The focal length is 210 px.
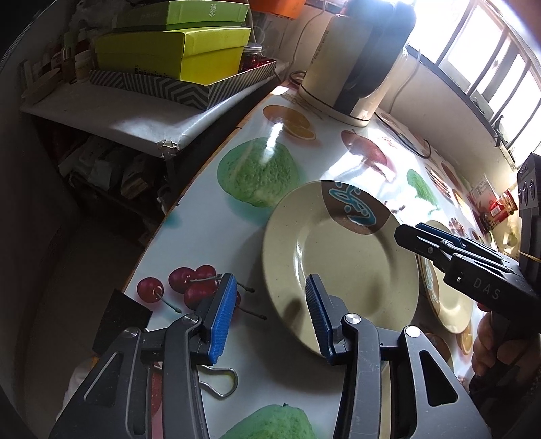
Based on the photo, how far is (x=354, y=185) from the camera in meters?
0.216

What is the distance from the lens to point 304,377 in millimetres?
111

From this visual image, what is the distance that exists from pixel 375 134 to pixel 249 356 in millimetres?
378

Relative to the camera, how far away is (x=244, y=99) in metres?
0.293

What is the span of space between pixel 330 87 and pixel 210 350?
1.137 feet

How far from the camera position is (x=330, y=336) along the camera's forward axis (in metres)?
0.070

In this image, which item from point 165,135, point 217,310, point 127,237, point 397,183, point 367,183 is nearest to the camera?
point 217,310

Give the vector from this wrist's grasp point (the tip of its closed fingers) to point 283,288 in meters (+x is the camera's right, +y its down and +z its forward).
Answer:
(0.009, 0.004, -0.007)

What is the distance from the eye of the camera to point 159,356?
60 mm

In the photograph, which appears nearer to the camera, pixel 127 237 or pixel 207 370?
pixel 207 370

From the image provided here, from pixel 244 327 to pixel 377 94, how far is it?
0.362m

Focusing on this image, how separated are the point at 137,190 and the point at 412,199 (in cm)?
53.1

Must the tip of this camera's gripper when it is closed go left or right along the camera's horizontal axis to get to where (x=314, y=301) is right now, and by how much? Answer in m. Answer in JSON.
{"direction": "right", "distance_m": 0.023}

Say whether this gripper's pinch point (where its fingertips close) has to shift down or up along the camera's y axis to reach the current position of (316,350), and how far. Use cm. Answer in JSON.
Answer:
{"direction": "down", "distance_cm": 3.9}

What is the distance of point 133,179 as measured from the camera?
0.394 metres

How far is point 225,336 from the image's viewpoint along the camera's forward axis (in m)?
0.084

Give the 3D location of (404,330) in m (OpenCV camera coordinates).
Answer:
(0.056, 0.043, 0.064)

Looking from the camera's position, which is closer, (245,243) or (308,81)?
(245,243)

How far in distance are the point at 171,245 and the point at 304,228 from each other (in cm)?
9.8

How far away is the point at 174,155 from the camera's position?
196 millimetres

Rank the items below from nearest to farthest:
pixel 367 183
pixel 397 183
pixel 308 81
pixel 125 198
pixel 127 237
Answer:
1. pixel 367 183
2. pixel 397 183
3. pixel 308 81
4. pixel 125 198
5. pixel 127 237

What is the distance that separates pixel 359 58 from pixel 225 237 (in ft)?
0.951

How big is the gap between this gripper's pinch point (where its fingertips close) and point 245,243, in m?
0.033

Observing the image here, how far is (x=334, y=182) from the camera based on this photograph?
17.5 centimetres

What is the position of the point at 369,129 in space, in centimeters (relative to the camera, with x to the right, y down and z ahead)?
(18.2, -17.6, 31.6)

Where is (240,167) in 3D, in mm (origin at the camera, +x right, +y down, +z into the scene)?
(-26, -54, 183)

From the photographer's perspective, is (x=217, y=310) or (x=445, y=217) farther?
(x=445, y=217)
